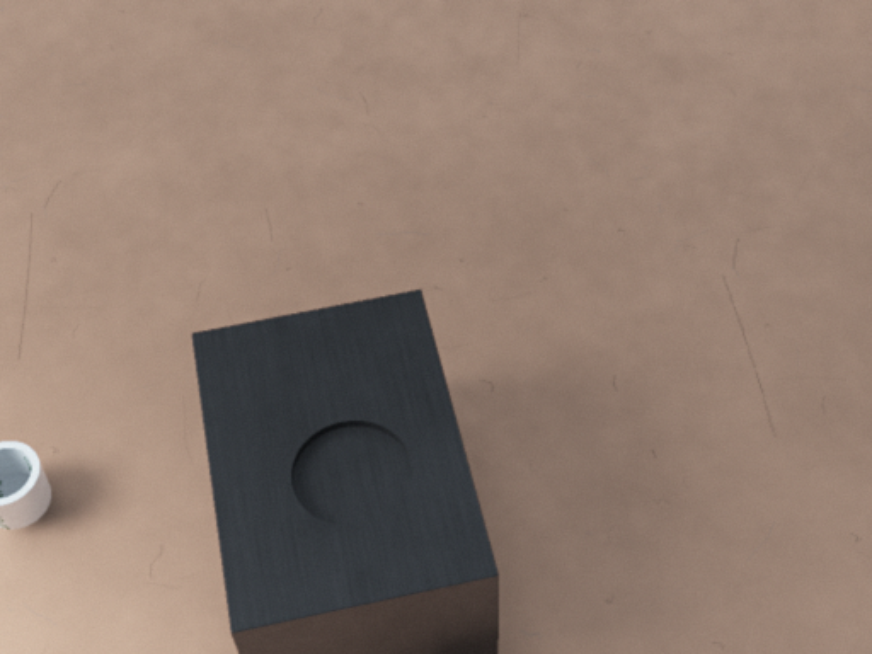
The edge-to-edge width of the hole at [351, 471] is 5.1 cm.
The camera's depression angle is 53°.
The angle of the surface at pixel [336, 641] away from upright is 0°.
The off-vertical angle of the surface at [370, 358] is 90°.
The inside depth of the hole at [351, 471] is 0.5 cm.
